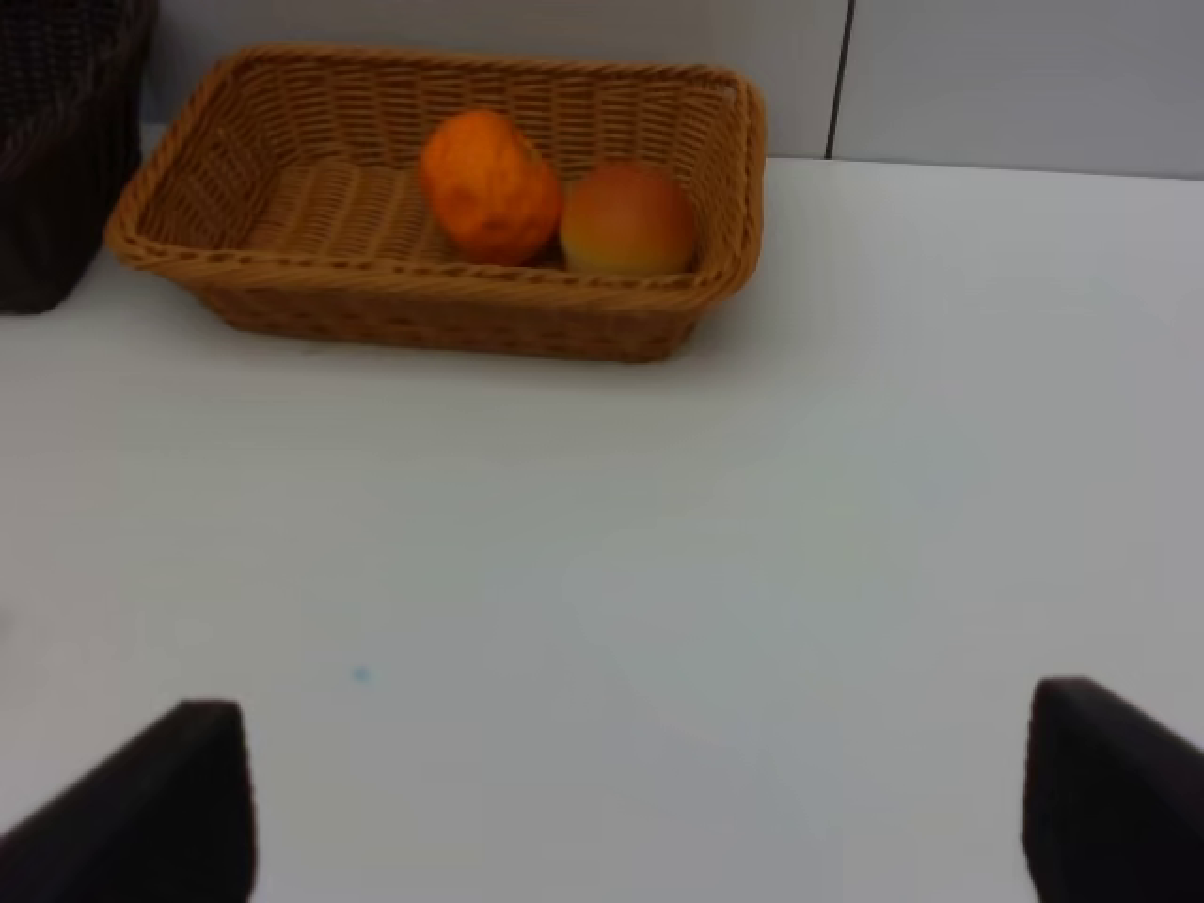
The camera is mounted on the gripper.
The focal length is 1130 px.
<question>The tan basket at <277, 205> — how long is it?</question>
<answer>Approx. 27 cm</answer>
